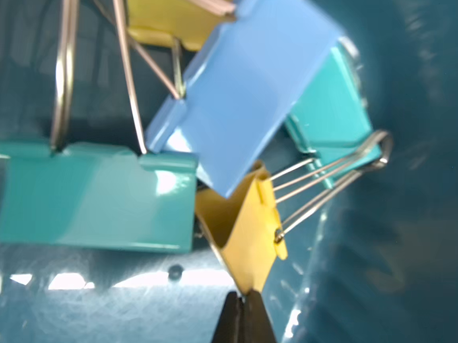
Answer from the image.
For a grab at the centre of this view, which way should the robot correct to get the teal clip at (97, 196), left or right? Left.
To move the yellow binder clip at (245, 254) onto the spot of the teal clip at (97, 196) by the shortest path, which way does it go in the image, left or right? Left.
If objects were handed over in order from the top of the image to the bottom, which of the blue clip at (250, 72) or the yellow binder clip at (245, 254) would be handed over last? The yellow binder clip.
